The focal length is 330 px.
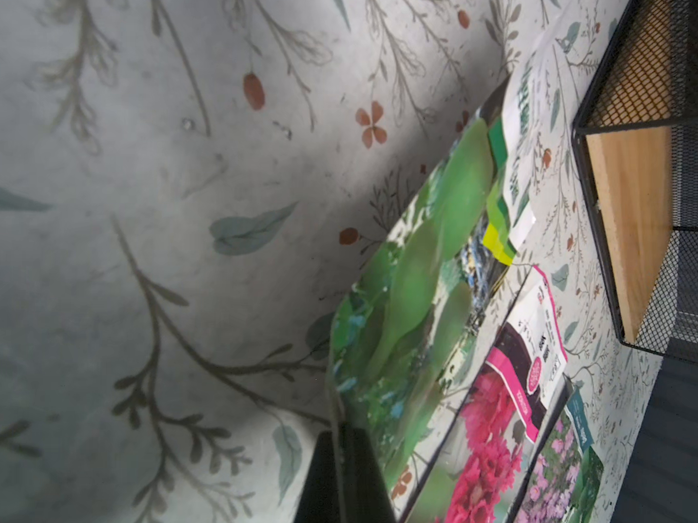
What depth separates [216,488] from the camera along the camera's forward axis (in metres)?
0.093

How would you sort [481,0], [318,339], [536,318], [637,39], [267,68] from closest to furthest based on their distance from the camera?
[267,68], [318,339], [481,0], [536,318], [637,39]

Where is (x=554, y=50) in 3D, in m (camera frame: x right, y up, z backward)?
(0.115, 0.111, -0.187)

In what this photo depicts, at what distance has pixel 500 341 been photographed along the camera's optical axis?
0.636 ft

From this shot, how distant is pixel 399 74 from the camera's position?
0.379 feet

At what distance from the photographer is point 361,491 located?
6.9 cm

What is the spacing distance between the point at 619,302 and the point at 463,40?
0.314 metres

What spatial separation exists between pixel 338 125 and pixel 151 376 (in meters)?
0.083

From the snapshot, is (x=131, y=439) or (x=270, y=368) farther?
(x=270, y=368)

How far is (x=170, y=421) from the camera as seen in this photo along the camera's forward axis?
0.082 metres

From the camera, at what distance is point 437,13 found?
12.3 centimetres

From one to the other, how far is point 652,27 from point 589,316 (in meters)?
0.216

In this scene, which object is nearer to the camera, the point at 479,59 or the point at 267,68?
the point at 267,68

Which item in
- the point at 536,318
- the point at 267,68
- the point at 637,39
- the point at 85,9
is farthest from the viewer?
the point at 637,39

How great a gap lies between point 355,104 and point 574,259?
23.2cm

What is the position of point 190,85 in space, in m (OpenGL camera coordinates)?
(-0.037, 0.038, -0.075)

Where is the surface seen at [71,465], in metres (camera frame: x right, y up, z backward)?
(-0.061, -0.042, -0.070)

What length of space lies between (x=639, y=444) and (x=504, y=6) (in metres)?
0.798

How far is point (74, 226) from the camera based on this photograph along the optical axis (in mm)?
65

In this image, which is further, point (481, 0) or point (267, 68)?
point (481, 0)

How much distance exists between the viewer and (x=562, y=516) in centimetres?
35.0

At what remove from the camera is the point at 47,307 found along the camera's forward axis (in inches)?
2.52

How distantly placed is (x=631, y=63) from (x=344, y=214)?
0.839 feet
